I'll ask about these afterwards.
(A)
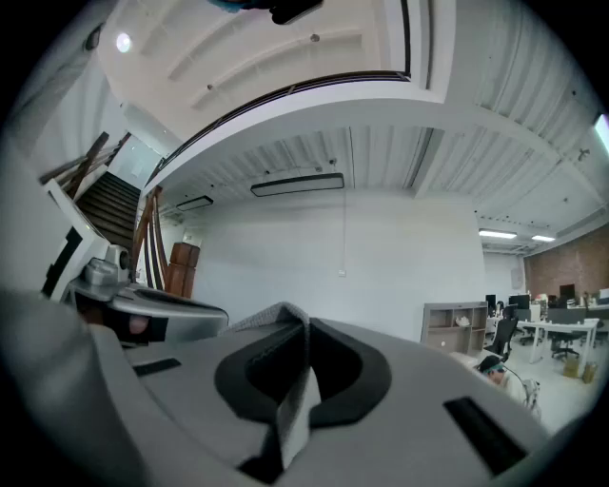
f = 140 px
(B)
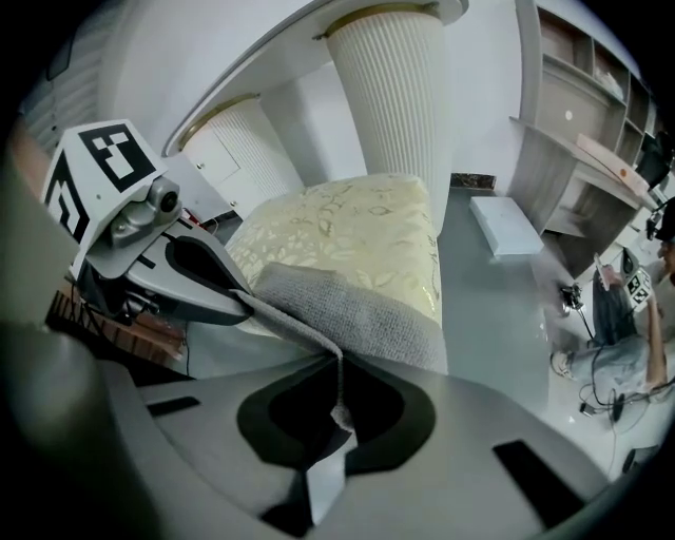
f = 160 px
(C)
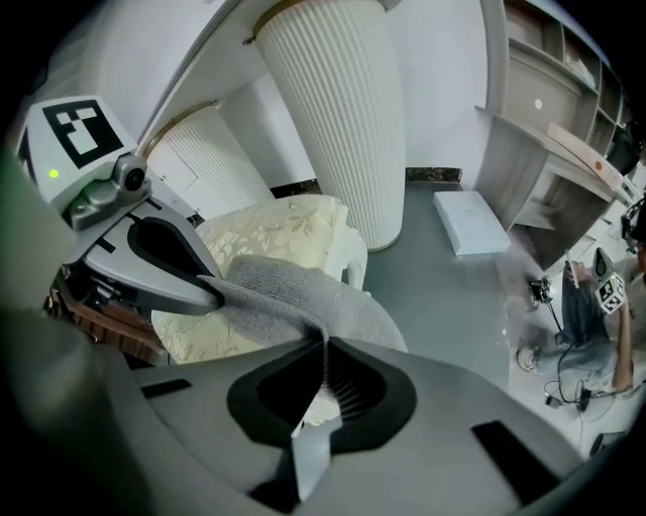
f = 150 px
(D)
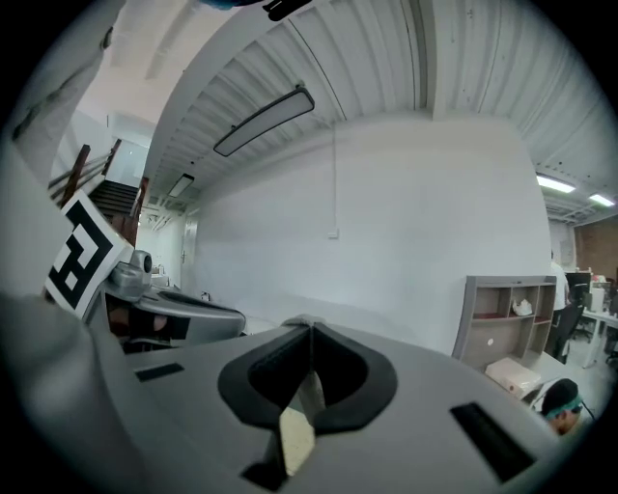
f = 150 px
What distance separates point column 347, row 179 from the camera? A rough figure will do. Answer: 1.2 m
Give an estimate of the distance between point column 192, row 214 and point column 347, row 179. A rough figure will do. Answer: 3.5 m
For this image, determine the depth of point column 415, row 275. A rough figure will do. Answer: 0.9 m
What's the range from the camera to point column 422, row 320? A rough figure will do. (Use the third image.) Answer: 0.4 m
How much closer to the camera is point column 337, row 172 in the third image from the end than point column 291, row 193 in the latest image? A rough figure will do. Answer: 0.6 m
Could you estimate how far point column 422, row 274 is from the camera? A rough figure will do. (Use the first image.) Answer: 1.4 m
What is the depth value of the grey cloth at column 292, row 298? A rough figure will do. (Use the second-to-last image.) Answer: 0.1 m
